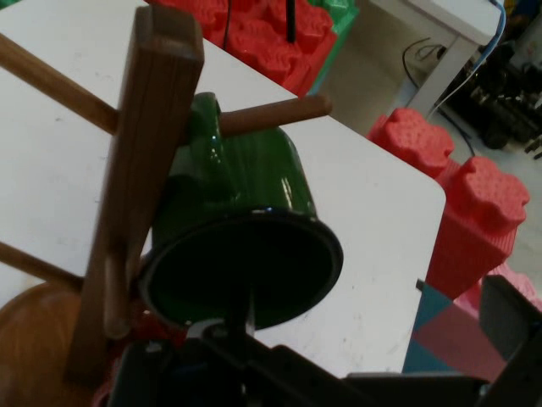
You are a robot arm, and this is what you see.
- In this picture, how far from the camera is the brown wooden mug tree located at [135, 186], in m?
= 0.211
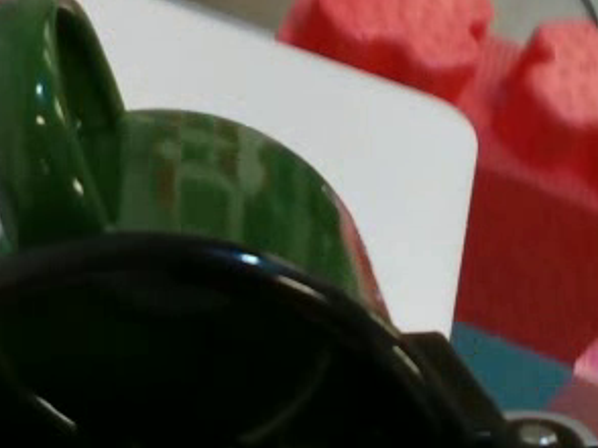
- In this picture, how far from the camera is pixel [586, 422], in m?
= 0.989
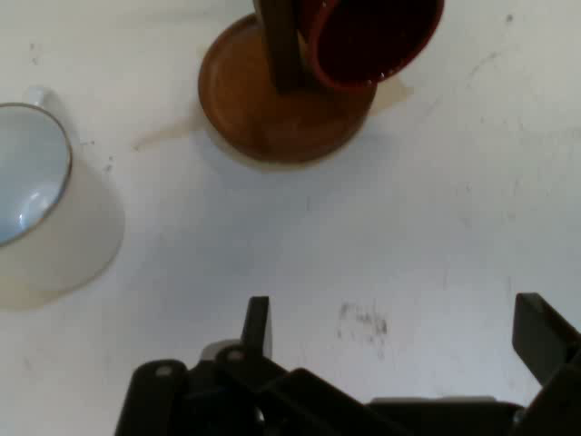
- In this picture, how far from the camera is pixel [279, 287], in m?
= 0.398
